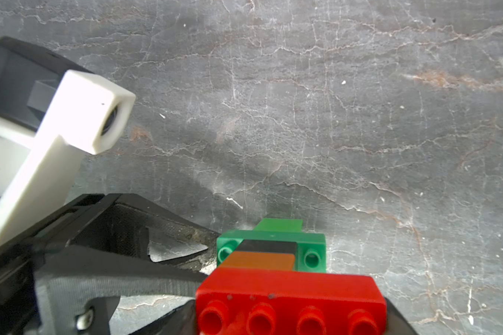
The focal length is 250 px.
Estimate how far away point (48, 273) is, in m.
0.097
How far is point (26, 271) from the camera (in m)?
0.109
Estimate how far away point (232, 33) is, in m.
0.201
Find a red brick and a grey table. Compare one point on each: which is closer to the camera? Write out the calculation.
Red brick: pixel (290, 290), depth ≈ 8.4 cm
Grey table: pixel (323, 100), depth ≈ 19.4 cm
Compare the depths: 8.4 < 19.4
Closer: red brick
